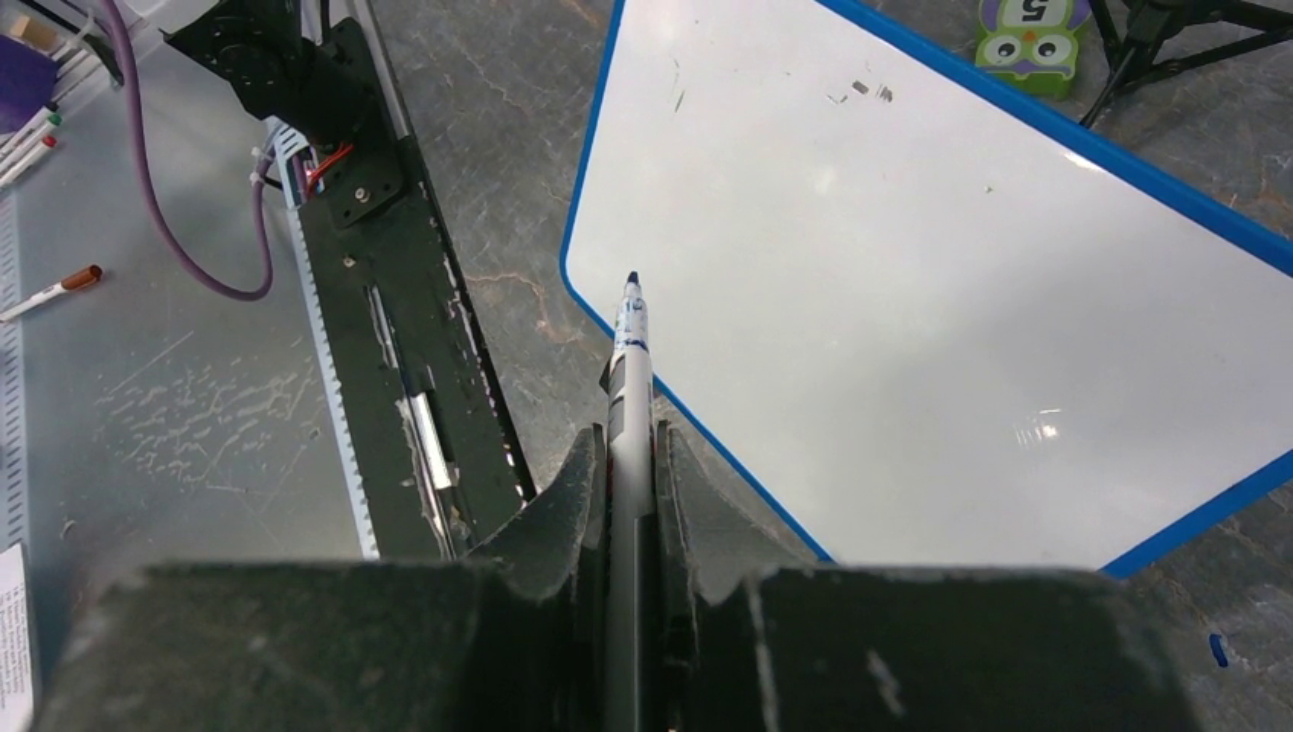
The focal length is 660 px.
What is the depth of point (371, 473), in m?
0.453
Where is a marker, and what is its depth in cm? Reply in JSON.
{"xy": [73, 282], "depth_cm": 61.8}
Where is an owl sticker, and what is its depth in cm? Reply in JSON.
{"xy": [1025, 54], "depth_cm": 34.4}
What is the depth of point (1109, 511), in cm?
21.9
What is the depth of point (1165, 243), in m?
0.184
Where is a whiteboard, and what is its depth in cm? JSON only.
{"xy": [972, 334], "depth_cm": 23.1}
